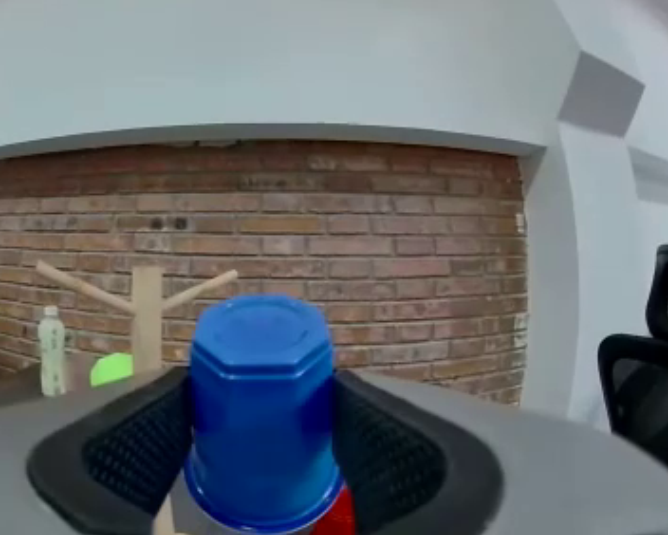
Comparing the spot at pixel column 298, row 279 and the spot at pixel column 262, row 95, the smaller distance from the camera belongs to the spot at pixel column 262, row 95.
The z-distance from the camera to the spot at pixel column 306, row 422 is 10.4 centimetres.
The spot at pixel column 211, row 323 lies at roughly 10.1 centimetres from the camera.
